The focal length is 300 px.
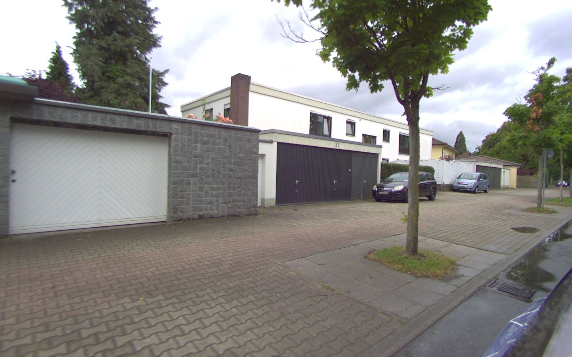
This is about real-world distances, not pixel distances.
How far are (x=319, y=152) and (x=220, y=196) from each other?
6.88 metres

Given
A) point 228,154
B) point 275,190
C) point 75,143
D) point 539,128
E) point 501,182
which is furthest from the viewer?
point 501,182

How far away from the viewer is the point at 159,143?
6.94 m

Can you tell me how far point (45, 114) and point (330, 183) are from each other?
11.0 meters

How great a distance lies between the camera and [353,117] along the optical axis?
82.1ft

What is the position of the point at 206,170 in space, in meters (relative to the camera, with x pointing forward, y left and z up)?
(7.35, 1.89, 0.11)

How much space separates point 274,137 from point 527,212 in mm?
10512

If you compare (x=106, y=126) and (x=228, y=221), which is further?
(x=228, y=221)

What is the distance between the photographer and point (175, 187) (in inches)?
270

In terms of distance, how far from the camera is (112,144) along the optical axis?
6.29m

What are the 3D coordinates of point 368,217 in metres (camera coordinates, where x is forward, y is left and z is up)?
(8.86, -2.58, -1.22)

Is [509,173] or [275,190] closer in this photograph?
[275,190]

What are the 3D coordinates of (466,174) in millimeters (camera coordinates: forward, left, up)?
(24923, -15553, 78)

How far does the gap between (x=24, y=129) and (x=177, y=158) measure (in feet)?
8.98

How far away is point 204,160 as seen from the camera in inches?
287

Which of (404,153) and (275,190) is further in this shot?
(404,153)

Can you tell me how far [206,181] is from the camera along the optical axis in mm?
7331

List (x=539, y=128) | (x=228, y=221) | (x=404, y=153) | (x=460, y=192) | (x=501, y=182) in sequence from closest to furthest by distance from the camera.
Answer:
(x=228, y=221), (x=539, y=128), (x=460, y=192), (x=404, y=153), (x=501, y=182)

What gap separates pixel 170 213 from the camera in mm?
6868

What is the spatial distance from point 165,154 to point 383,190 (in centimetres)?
1041

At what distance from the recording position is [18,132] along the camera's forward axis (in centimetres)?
535

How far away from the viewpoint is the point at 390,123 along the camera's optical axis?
28.8 meters

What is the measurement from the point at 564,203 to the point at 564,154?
7643mm
